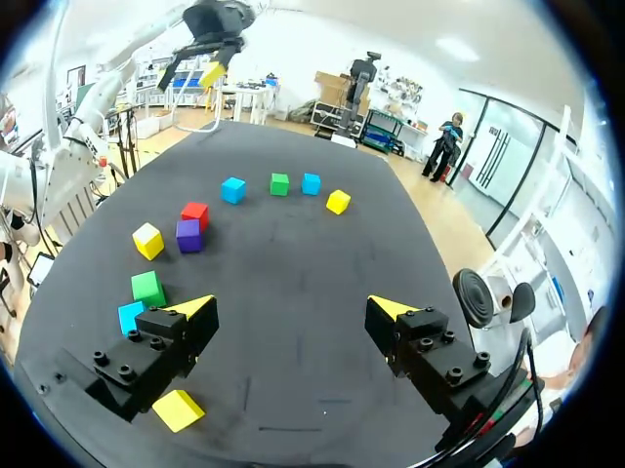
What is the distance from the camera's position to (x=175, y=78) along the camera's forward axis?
3122 millimetres

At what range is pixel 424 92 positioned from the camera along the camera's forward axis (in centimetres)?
327.6

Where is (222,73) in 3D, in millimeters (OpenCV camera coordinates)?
(-105, -211, 212)

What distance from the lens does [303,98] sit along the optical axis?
361.8 centimetres

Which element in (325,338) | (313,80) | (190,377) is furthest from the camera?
(313,80)

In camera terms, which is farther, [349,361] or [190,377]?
[349,361]

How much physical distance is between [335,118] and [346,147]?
316.6 cm

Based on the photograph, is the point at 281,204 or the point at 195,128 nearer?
the point at 281,204

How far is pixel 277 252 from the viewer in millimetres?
281

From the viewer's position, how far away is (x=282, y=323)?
207 mm

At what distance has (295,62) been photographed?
314.2cm

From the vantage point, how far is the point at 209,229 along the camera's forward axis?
0.920ft

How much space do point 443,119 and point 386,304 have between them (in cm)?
555.9

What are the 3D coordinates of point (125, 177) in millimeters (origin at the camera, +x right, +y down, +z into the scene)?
(-1365, -384, 1169)

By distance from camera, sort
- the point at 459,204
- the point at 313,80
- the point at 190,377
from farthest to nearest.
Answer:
the point at 313,80 → the point at 459,204 → the point at 190,377

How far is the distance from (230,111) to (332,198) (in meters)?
4.00

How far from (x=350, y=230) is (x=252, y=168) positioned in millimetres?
251

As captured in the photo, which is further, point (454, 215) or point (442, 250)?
point (454, 215)

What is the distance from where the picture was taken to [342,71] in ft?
10.47

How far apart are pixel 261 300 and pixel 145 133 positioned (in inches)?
123.33

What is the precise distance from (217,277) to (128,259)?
13.2cm

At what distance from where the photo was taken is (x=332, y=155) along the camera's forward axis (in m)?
0.61

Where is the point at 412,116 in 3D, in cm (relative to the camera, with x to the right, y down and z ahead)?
(262.2, -253.6, 372.7)
